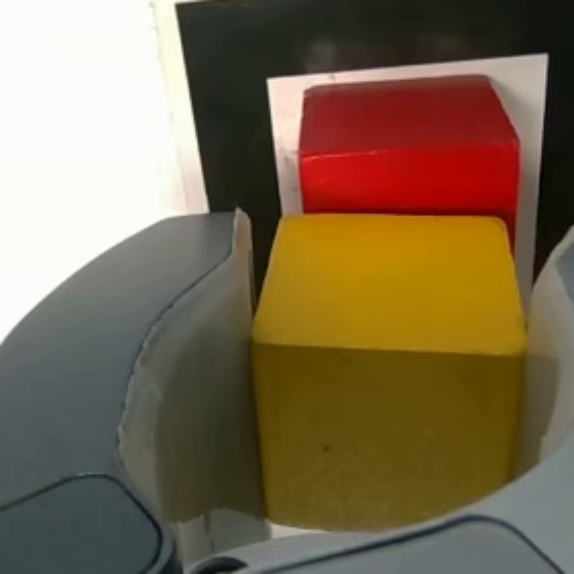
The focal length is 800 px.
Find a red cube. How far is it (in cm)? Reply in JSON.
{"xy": [406, 145], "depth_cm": 14.5}
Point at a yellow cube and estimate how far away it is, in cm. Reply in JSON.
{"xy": [387, 353], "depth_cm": 11.4}
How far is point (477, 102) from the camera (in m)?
0.161
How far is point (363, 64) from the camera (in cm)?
17.5
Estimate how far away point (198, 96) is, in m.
0.183
